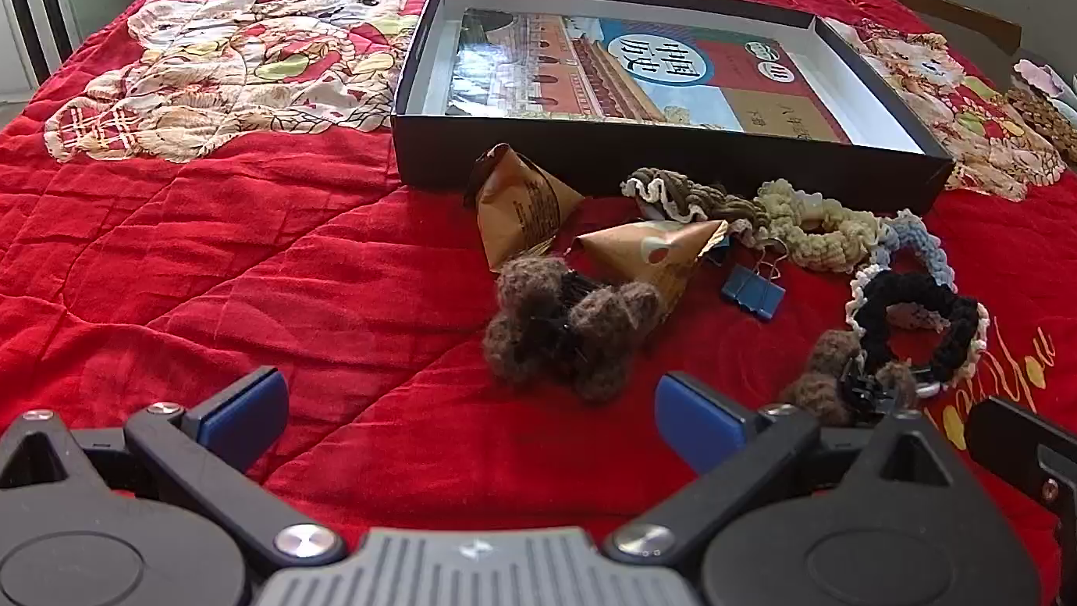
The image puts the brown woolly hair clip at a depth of 18.3 centimetres.
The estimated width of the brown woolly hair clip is 5.1 centimetres.
